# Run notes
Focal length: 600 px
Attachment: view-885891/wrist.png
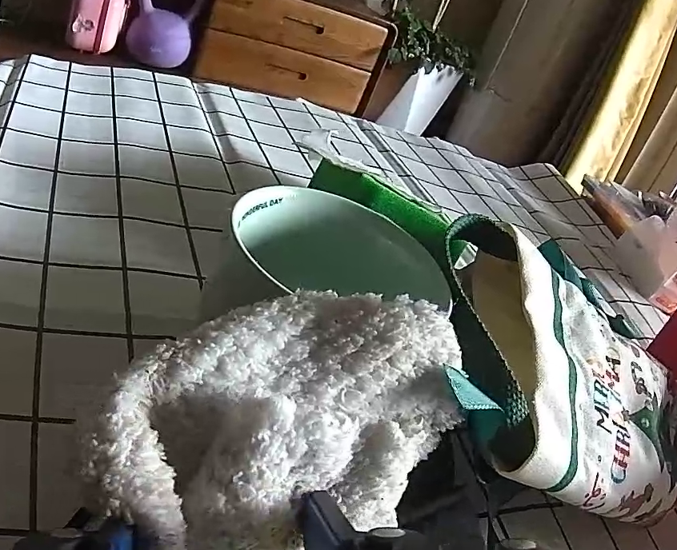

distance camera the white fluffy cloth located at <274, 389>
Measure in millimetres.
145 millimeters.
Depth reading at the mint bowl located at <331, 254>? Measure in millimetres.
254 millimeters.
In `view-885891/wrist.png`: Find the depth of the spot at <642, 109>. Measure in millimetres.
1684 millimeters.
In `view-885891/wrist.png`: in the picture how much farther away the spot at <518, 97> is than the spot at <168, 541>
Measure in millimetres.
1724 millimeters.
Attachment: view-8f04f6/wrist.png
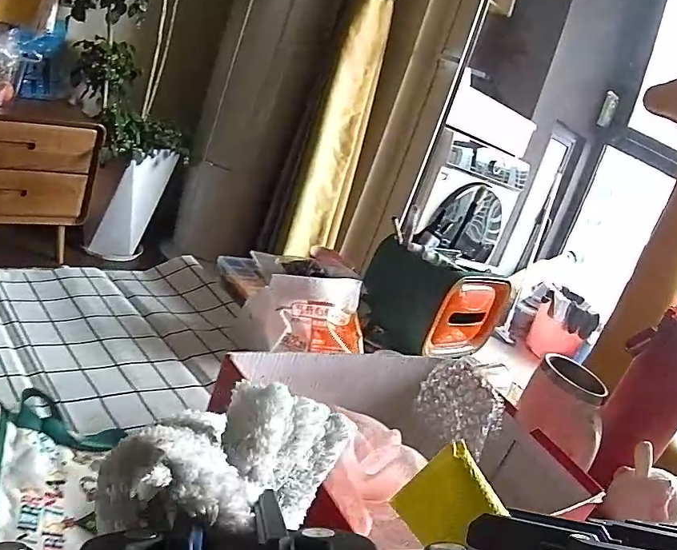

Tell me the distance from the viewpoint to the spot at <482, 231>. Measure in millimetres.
2474 millimeters.
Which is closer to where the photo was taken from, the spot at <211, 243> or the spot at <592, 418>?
The spot at <592, 418>.
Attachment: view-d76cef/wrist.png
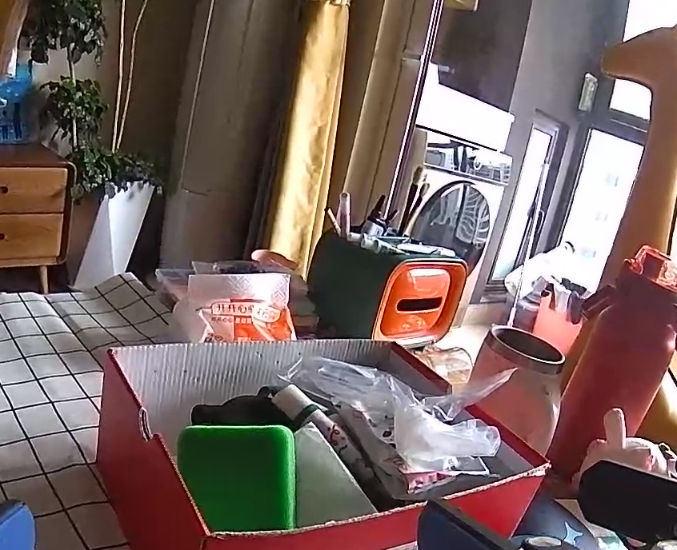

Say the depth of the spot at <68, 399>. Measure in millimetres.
513 millimeters.
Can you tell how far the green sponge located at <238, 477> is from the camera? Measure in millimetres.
332 millimeters.
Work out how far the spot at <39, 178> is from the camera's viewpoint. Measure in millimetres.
1618 millimeters.
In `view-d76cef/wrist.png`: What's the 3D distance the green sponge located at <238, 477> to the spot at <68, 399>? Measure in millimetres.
266 millimeters.
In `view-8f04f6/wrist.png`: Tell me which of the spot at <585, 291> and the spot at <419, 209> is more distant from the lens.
The spot at <585, 291>.
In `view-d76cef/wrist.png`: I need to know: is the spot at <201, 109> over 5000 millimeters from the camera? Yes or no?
No.
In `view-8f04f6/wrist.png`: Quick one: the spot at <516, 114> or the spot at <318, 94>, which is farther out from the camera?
The spot at <516, 114>.
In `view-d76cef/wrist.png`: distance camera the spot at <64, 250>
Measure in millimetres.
1758 millimeters.
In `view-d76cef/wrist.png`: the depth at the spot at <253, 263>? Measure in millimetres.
817 millimeters.
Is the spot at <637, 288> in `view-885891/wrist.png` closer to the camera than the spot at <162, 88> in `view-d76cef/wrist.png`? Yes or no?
Yes.
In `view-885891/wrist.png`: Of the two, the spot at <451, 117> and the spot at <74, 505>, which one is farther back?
The spot at <451, 117>.
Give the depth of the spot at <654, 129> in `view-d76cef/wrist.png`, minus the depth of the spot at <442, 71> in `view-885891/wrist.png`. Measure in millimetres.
-665 millimeters.
